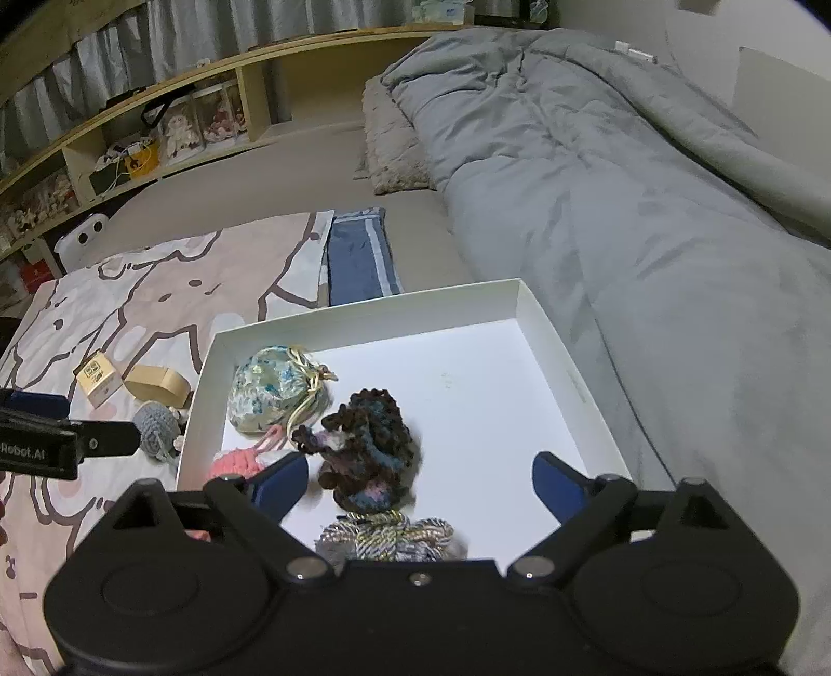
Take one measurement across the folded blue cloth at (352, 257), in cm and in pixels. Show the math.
Real size ≈ 8.7 cm
Endpoints: (327, 262), (390, 250)
Size in the image = √((390 − 327)² + (262 − 250)²) = 64 px
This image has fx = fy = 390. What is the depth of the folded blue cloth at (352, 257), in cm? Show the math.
Depth = focal length × real size / size in the image = 390 × 8.7 / 64 = 53.0 cm
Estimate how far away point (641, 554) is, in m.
0.053
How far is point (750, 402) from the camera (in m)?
0.166
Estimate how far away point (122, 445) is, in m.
0.152
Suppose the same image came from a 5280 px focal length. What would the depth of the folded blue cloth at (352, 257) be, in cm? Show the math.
Depth = focal length × real size / size in the image = 5280 × 8.7 / 64 = 717.7 cm
